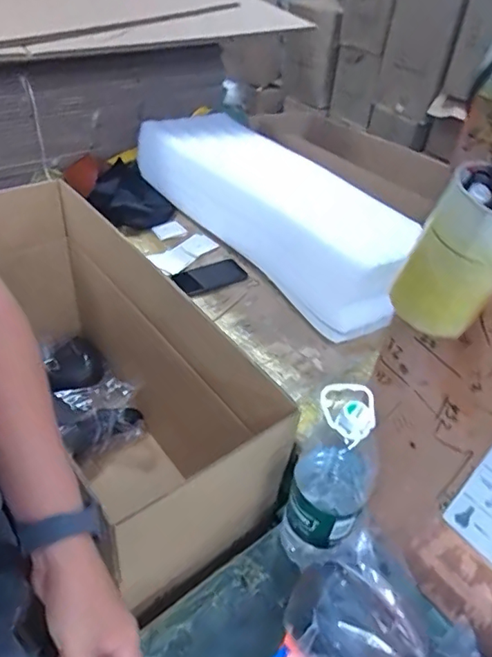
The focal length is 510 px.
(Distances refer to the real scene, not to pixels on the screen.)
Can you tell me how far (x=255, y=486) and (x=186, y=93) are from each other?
1.157 m

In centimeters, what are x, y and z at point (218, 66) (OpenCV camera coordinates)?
(-8.2, -76.8, 150.2)

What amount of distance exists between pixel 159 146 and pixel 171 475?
799mm

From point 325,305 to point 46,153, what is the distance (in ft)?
2.619

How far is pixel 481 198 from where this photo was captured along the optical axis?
400 millimetres

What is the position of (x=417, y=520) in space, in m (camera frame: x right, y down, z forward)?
(0.234, 0.262, 0.700)

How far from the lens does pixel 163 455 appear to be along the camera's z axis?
1260mm

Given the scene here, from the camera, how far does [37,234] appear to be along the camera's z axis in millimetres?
1240

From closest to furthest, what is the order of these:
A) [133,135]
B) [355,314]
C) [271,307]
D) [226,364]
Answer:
[226,364], [355,314], [271,307], [133,135]

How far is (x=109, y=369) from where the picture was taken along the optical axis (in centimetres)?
135.6

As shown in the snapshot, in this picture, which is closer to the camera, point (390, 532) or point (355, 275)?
point (390, 532)

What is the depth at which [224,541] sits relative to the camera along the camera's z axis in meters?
0.825

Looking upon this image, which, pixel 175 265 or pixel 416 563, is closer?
pixel 416 563

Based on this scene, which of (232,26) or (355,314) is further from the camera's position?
(232,26)

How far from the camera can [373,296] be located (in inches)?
35.97

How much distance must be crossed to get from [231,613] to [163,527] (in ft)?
0.544

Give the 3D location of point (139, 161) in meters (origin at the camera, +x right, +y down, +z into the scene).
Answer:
(-0.281, -0.442, 1.360)

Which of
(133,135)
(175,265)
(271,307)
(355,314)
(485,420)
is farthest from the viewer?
(133,135)

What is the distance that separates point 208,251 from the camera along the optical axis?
1229mm

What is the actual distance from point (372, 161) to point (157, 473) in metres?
1.021

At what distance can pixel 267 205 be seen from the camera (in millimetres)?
1073

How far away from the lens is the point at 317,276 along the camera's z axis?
3.289 ft

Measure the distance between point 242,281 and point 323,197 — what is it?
310 mm
